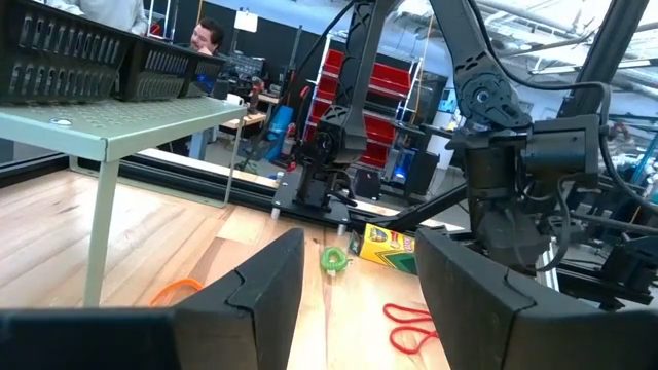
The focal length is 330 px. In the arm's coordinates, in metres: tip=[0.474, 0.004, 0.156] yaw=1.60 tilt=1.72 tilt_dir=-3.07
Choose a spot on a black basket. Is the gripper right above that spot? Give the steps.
Black basket: at (63, 51)
Going straight down, the gripper lands: below the image
Offset right in the image ~ -0.177 m
Offset up in the image ~ 0.093 m
Image right, in the arm's axes = (cos(yaw), sin(yaw)) = (cos(1.60), sin(1.60)) = (-0.029, 1.000)
Image up, in the arm's axes = (-sin(yaw), cos(yaw)) = (-1.000, -0.029)
Move = offset right * image right + offset up * image up = -0.177 * (-0.029, 1.000) + 0.093 * (-1.000, -0.029) = (-0.088, -0.180) m
New position = tip + move = (0.474, 0.004) + (-0.088, -0.180) = (0.386, -0.176) m
Length of the move = sqrt((-0.088)**2 + (-0.180)**2) = 0.200 m
Lined up (within 0.02 m)? 0.200 >= 0.02, so no
